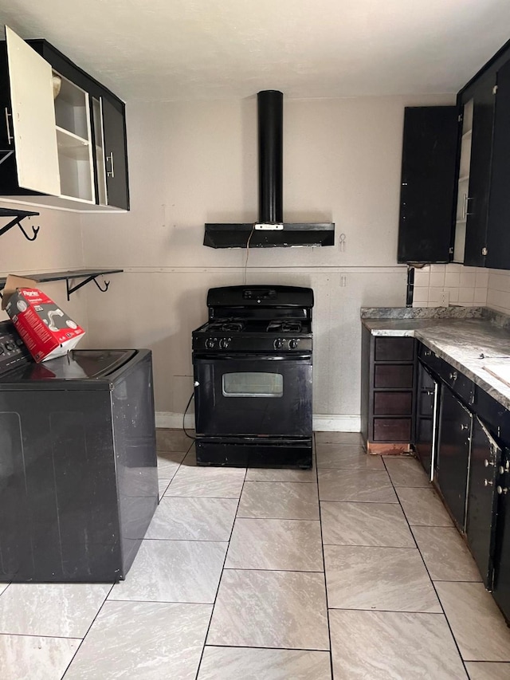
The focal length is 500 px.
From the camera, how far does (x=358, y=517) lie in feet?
8.40

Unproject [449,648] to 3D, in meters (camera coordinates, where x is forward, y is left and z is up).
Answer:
(1.72, -0.67, -1.06)

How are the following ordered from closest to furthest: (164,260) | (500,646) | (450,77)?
(500,646) → (450,77) → (164,260)

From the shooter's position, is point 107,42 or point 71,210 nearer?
point 107,42

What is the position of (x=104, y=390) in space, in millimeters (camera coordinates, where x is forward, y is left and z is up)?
(1971, 591, -198)

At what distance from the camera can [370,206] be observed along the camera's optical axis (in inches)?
137

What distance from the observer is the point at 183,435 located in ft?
12.3

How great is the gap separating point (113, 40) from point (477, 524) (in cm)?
275

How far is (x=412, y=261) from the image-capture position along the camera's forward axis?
342 cm

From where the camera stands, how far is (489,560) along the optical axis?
1.89 meters

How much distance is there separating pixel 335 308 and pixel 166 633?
2.38m

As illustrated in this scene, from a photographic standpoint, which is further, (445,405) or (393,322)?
(393,322)

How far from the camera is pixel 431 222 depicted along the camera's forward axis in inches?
132

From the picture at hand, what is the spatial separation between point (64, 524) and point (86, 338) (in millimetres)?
1963

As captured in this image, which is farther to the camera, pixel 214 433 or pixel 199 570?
pixel 214 433

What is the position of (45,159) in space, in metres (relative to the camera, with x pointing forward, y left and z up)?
(2.22, 0.93, 0.80)

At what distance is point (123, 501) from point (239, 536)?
0.63m

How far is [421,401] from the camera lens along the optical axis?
300 centimetres

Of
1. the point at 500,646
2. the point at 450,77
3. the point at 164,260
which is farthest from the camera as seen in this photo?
the point at 164,260

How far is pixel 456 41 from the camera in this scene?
97.0 inches

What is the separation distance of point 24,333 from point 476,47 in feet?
8.62

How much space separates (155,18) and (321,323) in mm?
2127

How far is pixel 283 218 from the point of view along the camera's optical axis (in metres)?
3.50
